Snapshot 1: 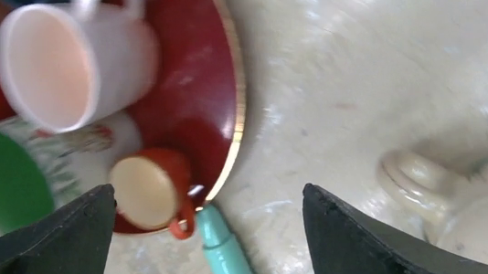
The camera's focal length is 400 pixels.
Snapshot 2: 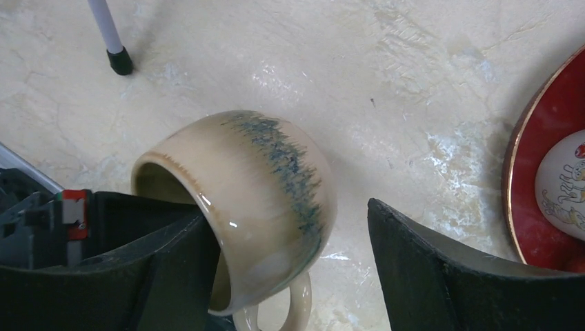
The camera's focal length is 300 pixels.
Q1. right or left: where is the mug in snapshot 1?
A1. left

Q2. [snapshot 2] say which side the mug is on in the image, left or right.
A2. right

